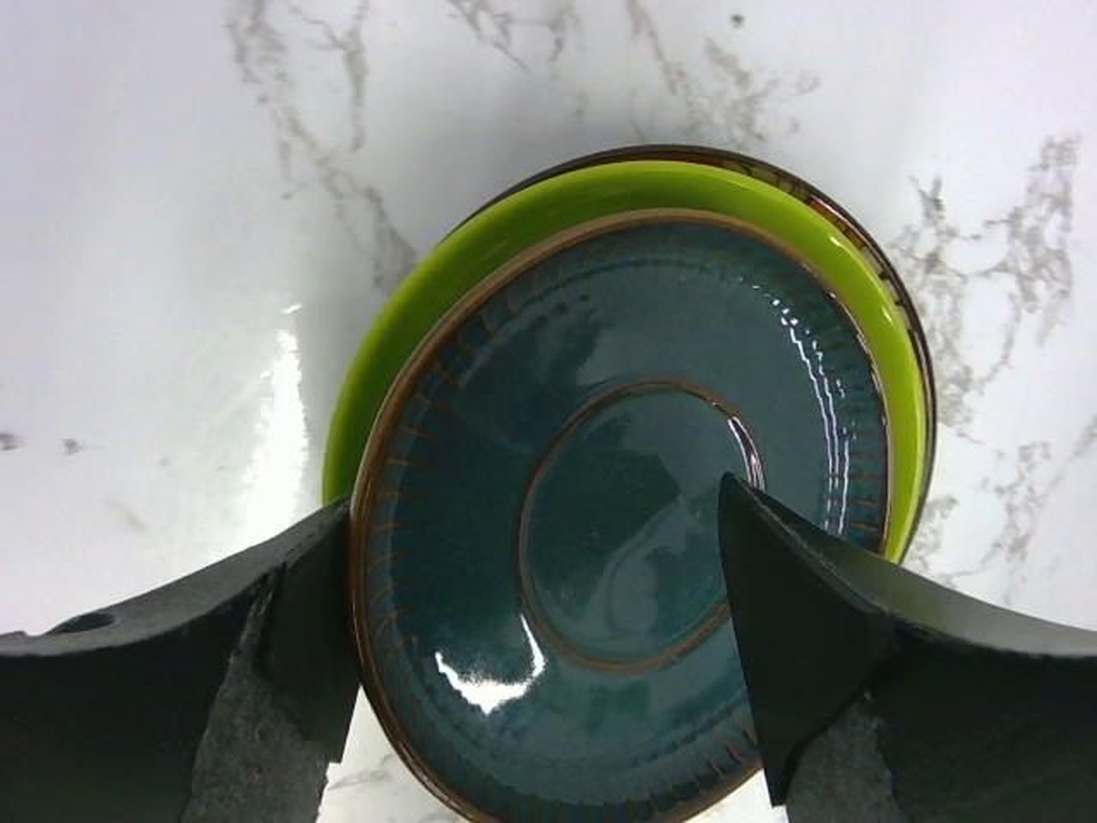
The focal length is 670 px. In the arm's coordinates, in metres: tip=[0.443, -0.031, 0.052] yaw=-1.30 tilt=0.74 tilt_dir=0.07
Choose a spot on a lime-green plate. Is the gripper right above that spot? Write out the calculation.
Lime-green plate: at (573, 198)
Where the gripper would land: (550, 498)
Gap right in the picture ≈ 0.004 m
Gap up in the picture ≈ 0.063 m
Picture right, in the arm's axes = (cos(yaw), sin(yaw)) = (cos(-1.30), sin(-1.30)) = (0.267, -0.964)
Picture up, in the arm's axes = (-sin(yaw), cos(yaw)) = (0.964, 0.267)
Move = gap right × picture right + gap up × picture up = 0.004 × (0.267, -0.964) + 0.063 × (0.964, 0.267) = (0.062, 0.013) m
Target = tip + move = (0.443, -0.031) + (0.062, 0.013) = (0.505, -0.018) m
Length of the move = √(0.062² + 0.013²) = 0.063 m
Lined up (within 0.02 m)? 0.063 ≥ 0.02, so no
